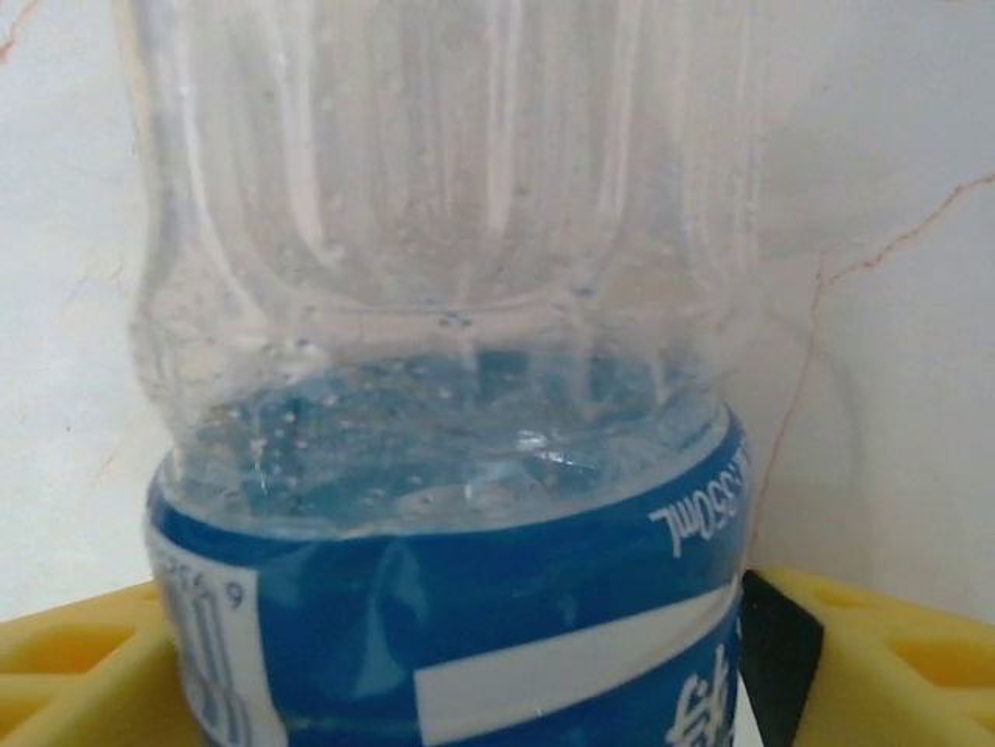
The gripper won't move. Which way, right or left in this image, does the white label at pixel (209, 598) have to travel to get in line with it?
right
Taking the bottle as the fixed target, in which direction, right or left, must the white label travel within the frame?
right
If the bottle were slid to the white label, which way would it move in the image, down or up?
down
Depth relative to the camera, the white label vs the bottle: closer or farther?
closer
